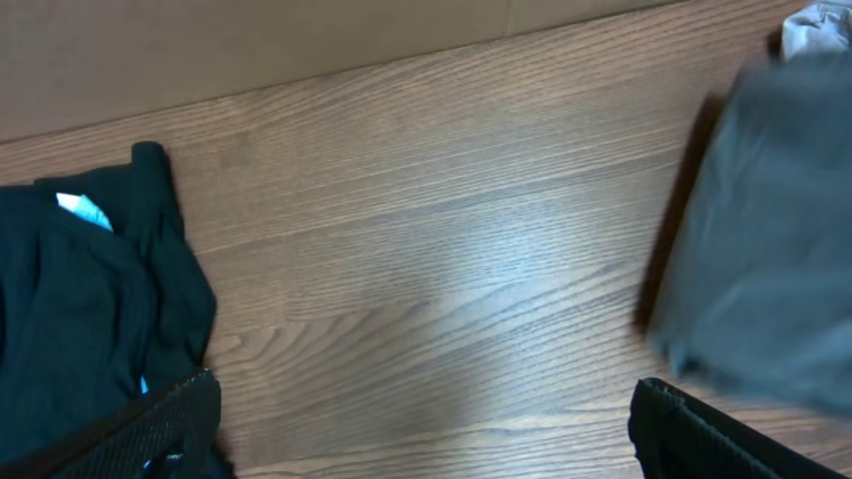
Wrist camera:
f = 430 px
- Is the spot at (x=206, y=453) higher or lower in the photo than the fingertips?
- The spot at (x=206, y=453) is lower in the photo.
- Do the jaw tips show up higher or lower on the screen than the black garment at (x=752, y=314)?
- In the image, the jaw tips appear lower than the black garment at (x=752, y=314).
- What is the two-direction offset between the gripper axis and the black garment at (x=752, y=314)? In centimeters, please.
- The gripper should go 28.6cm to the right and 15.2cm down.
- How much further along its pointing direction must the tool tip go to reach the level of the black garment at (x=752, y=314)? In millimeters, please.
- Around 239mm to go.
